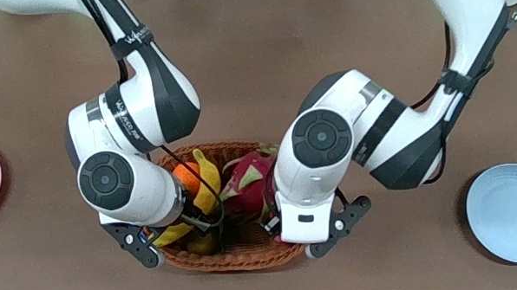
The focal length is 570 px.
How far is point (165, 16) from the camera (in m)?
1.286
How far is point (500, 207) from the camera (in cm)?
110.9
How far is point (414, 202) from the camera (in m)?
1.121
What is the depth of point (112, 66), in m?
1.239
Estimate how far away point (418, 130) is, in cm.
68.7
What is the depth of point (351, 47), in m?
1.249
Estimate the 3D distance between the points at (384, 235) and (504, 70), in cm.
46.1
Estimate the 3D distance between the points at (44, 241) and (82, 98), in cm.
31.7
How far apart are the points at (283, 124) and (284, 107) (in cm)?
3.9
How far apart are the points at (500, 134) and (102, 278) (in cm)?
84.1
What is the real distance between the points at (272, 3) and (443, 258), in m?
0.665
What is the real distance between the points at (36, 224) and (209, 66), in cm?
48.3
